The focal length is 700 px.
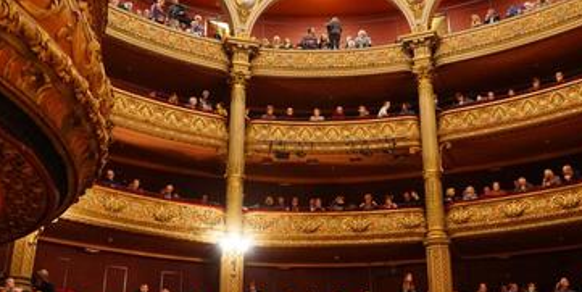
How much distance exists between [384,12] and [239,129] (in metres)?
7.19

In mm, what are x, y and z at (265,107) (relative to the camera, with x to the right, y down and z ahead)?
(-794, -1193, 21677)

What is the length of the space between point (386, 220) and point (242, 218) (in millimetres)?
3677

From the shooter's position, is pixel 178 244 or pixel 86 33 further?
pixel 178 244

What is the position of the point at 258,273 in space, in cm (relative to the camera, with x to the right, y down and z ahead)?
(-93, 367, 2015)

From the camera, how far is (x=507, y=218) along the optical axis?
16850 millimetres

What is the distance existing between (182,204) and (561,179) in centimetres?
967

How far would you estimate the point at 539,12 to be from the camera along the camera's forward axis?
18.1 m

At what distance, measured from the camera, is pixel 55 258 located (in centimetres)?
1831

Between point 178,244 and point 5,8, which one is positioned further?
point 178,244

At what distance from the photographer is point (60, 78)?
414cm

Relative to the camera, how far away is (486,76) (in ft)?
65.4

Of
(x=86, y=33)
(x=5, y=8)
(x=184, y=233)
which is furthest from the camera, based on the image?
(x=184, y=233)

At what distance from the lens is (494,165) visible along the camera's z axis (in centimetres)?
1991

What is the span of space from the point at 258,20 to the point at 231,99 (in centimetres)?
466

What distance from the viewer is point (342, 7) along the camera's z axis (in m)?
22.9

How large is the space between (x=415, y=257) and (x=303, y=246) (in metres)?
3.49

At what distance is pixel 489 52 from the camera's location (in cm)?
1857

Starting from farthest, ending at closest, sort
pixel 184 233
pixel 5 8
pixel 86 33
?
1. pixel 184 233
2. pixel 86 33
3. pixel 5 8

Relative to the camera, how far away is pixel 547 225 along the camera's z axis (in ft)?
53.7

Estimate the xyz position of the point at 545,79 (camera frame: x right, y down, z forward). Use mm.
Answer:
(7276, -1887, 19941)

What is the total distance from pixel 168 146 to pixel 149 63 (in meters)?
2.54

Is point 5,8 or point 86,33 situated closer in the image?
point 5,8
